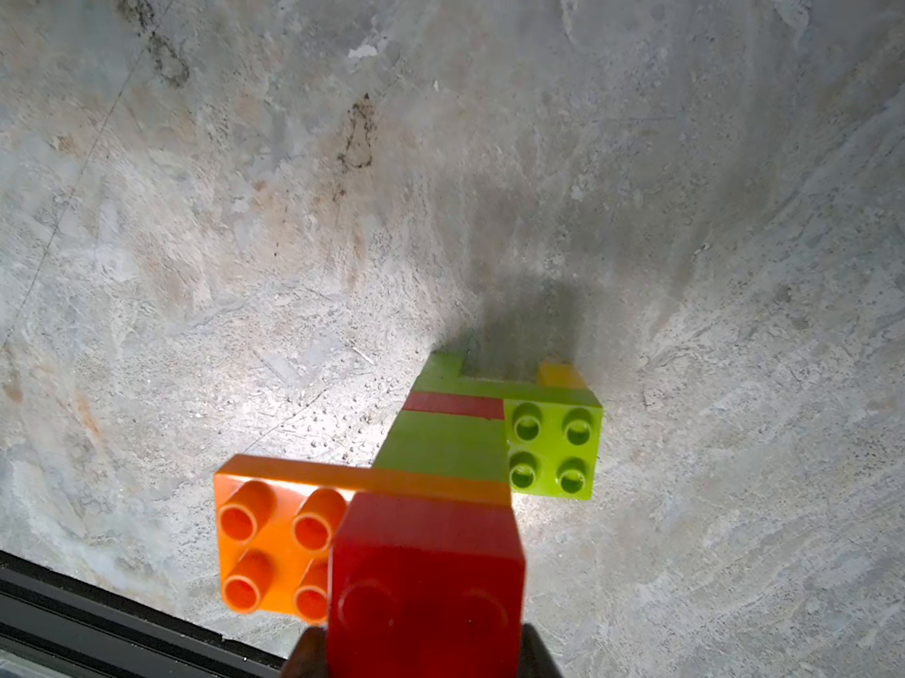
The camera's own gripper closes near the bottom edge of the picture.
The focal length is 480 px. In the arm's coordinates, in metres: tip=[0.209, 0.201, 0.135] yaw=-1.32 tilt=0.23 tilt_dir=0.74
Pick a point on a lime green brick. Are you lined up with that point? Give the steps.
Lime green brick: at (433, 444)
Going straight down, the gripper lands at: (414, 652)
Offset right in the image ≈ 0.001 m
Offset up in the image ≈ 0.023 m
Image right, in the arm's axes = (cos(yaw), sin(yaw)) = (cos(-1.32), sin(-1.32)) = (0.248, -0.969)
Image up, in the arm's axes = (-sin(yaw), cos(yaw)) = (0.969, 0.248)
Move = offset right × image right + offset up × image up = 0.001 × (0.248, -0.969) + 0.023 × (0.969, 0.248) = (0.023, 0.005) m
Target = tip + move = (0.209, 0.201) + (0.023, 0.005) = (0.232, 0.206) m
Length of the move = √(0.023² + 0.005²) = 0.024 m
Lined up (within 0.02 m)? 0.024 ≥ 0.02, so no
